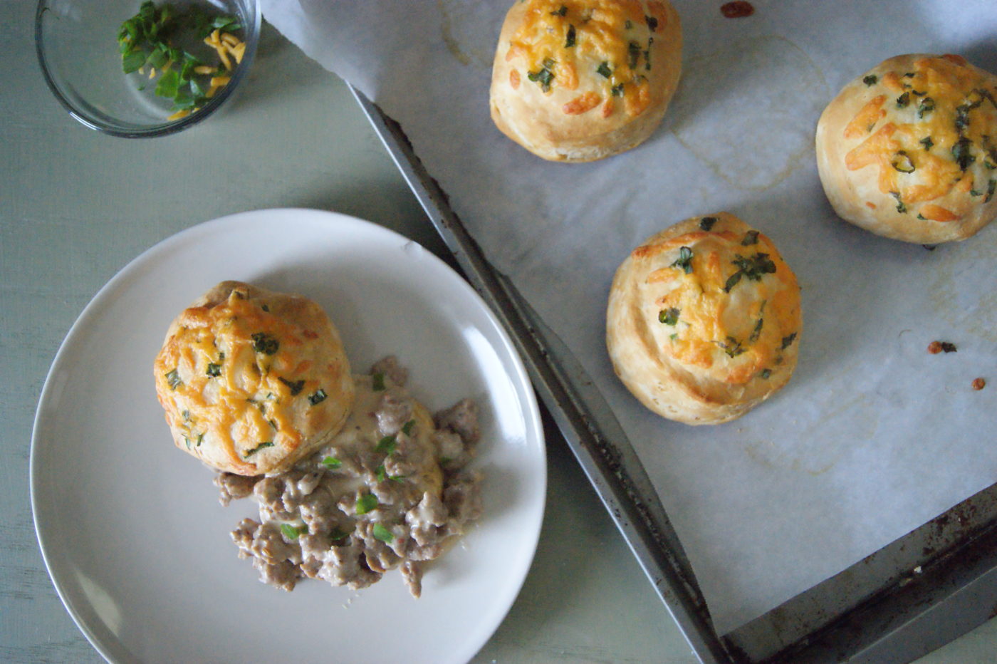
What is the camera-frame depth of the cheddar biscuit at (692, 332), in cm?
41.0
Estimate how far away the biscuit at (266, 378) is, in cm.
41.2
